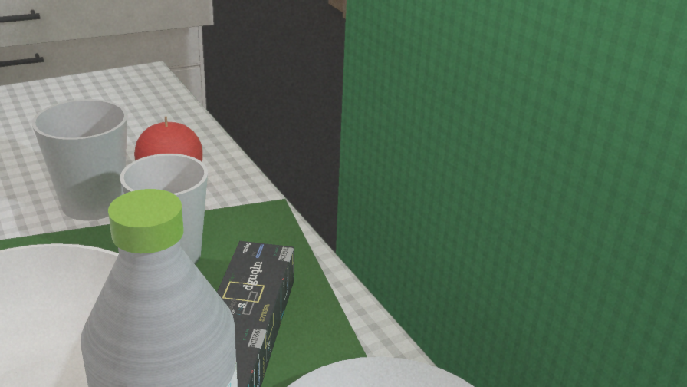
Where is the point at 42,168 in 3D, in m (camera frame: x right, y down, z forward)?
(-0.305, -0.025, 0.787)

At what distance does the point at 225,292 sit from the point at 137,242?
0.856ft

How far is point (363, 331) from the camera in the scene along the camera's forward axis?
59.7 centimetres

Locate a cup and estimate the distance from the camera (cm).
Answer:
(85,158), 66.8 cm

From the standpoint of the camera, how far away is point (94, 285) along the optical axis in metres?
0.568

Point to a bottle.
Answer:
[156, 306]

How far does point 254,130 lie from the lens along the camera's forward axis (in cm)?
242.7

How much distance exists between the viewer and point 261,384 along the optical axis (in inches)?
21.35

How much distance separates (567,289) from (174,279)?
0.621 meters

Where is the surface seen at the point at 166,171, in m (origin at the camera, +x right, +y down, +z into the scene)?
(-0.150, -0.019, 0.656)

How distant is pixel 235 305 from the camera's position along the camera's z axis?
0.560 meters

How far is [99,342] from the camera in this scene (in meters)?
0.336

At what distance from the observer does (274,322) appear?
1.857 ft

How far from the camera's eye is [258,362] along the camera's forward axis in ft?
1.712

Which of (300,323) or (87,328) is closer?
(87,328)

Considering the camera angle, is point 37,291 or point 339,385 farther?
point 37,291

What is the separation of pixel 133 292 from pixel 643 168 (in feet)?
1.795

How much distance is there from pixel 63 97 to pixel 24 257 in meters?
0.419
